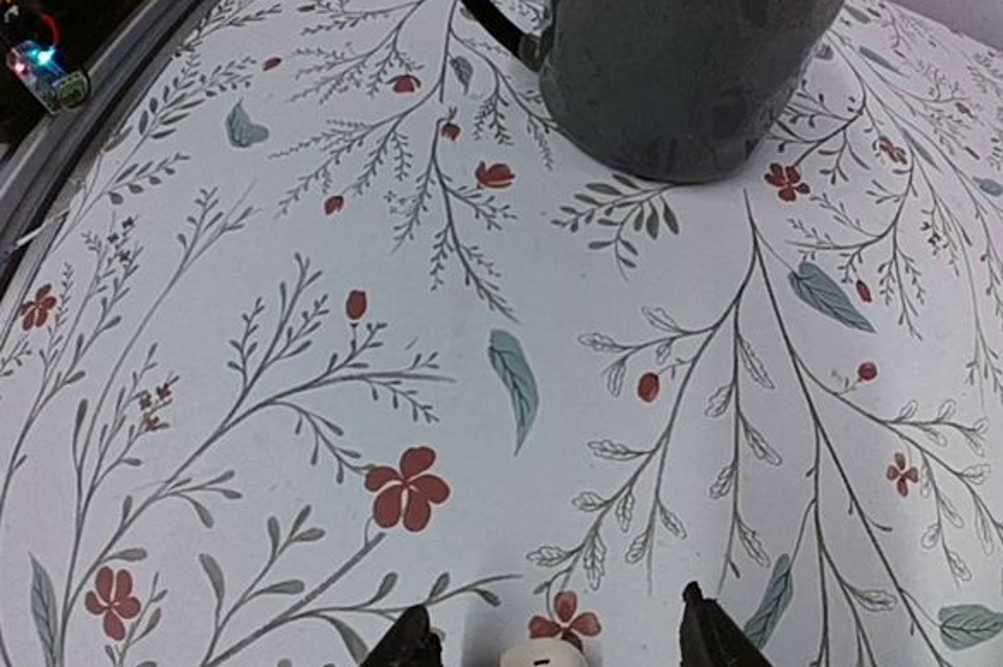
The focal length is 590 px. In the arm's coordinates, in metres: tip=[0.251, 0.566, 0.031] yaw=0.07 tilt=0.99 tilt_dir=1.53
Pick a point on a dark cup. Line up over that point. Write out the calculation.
Dark cup: pixel (671, 50)
Spot straight below the gripper: (548, 632)
Gap right in the picture ≈ 0.027 m
Gap up in the picture ≈ 0.127 m
Picture right, in the arm's axes = (cos(yaw), sin(yaw)) = (cos(0.07), sin(0.07)) = (0.998, 0.070)
Picture up, in the arm's axes = (-sin(yaw), cos(yaw)) = (-0.070, 0.998)
Move = gap right × picture right + gap up × picture up = 0.027 × (0.998, 0.070) + 0.127 × (-0.070, 0.998) = (0.018, 0.129) m
Goal = tip + move = (0.251, 0.566) + (0.018, 0.129) = (0.269, 0.695) m
Length of the move = √(0.018² + 0.129²) = 0.130 m
Lined up before moving (within 0.02 m)? 0.130 ≥ 0.02, so no
